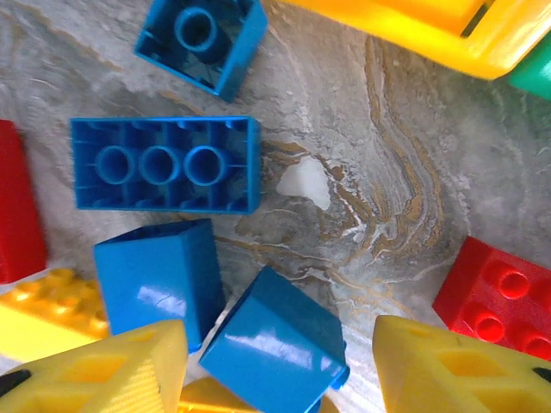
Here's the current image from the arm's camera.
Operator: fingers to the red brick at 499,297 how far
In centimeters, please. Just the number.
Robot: 7
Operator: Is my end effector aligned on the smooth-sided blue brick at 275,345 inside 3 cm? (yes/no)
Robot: yes
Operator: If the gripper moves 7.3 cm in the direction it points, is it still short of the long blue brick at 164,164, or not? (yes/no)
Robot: no
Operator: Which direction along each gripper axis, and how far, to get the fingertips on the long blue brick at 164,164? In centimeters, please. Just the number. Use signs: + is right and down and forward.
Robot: (-4, -3, 5)
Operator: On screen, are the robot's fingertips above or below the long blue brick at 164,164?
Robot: below
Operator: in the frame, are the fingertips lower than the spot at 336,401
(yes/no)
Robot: no
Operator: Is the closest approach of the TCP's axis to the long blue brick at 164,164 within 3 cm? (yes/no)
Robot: no
